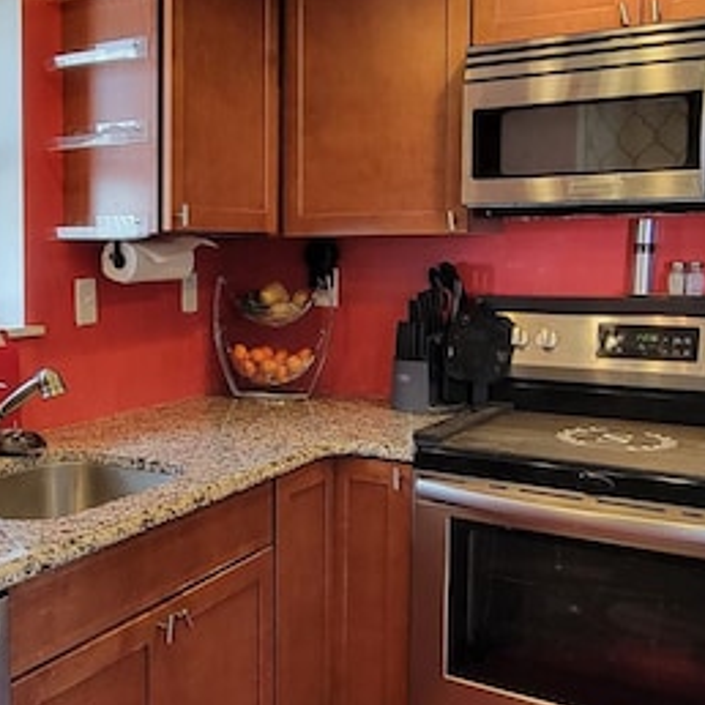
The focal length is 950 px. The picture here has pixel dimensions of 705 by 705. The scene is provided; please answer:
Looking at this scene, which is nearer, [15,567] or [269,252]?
[15,567]

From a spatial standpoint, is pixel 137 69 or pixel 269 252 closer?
pixel 137 69

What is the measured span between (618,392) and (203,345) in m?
1.17

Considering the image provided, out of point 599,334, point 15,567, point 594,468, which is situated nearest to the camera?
point 15,567

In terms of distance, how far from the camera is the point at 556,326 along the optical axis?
8.79ft

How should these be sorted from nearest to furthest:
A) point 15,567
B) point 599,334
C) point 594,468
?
point 15,567
point 594,468
point 599,334

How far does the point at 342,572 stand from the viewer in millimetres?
2359

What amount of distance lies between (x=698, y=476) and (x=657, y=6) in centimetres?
108

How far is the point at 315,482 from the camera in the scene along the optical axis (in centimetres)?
227

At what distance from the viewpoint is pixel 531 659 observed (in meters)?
2.17

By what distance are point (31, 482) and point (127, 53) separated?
3.42 ft

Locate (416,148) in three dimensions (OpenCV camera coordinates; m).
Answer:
(0.15, -0.54, 2.60)

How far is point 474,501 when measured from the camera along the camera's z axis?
215 cm

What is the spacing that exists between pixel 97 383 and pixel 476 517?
1.02 m

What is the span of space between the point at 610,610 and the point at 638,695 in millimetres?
170

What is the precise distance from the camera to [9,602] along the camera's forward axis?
4.45ft

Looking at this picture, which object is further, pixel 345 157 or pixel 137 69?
pixel 345 157

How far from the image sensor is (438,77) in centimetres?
256

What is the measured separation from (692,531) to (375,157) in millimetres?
1230

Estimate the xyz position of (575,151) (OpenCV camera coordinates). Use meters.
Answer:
(0.50, -0.47, 2.37)

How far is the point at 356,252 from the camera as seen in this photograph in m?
2.99

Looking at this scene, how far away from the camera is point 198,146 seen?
2.33 m

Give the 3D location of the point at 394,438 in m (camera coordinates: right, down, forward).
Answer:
(0.09, 0.20, 2.36)
